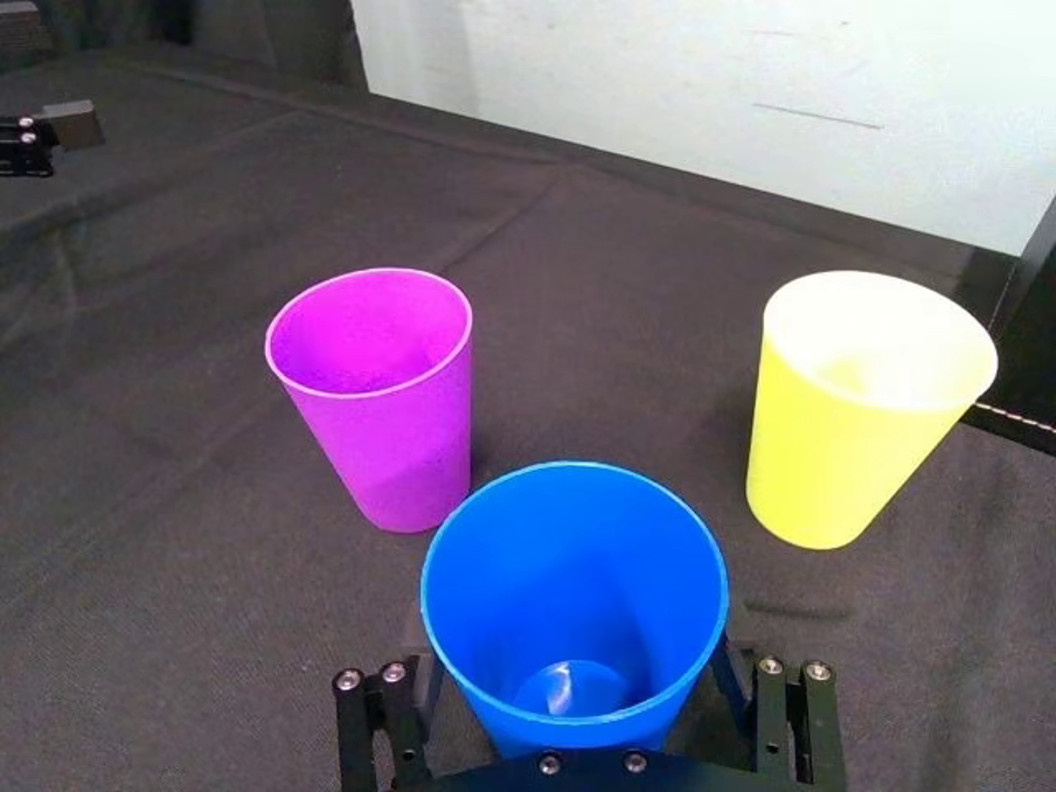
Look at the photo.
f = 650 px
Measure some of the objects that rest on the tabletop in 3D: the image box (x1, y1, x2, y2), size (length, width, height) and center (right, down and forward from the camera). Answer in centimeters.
purple plastic cup: [266, 269, 472, 533]; [6.2, 6.1, 8.2]; [-4.8, 0.8, 22.9] cm

